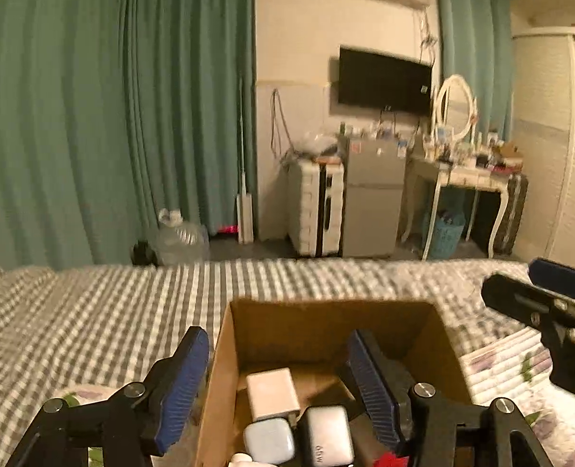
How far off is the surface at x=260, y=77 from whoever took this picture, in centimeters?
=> 182.8cm.
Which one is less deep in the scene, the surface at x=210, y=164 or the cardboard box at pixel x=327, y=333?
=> The cardboard box at pixel x=327, y=333.
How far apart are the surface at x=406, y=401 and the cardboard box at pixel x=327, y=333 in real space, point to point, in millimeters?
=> 227mm or so.
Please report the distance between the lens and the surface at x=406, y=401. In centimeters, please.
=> I'd estimate 7.0cm.
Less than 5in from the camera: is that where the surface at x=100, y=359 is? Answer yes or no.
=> No
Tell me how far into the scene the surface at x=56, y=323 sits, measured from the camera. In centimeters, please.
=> About 32.5cm.
